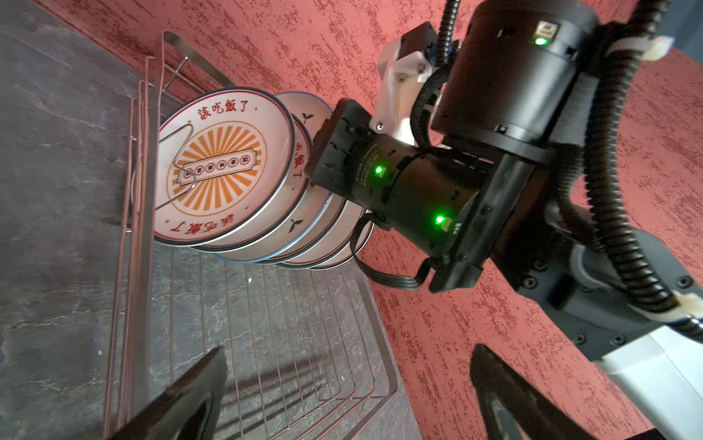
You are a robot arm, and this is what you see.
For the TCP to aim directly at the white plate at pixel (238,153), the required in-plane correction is 11.7 cm to the left and 2.7 cm up.
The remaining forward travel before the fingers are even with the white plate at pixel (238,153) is 20.1 cm.
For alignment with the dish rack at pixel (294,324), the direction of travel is left.
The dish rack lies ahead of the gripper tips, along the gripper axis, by 21.3 cm.
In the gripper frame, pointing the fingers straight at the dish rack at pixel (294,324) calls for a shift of 8.5 cm to the left and 22.6 cm down.
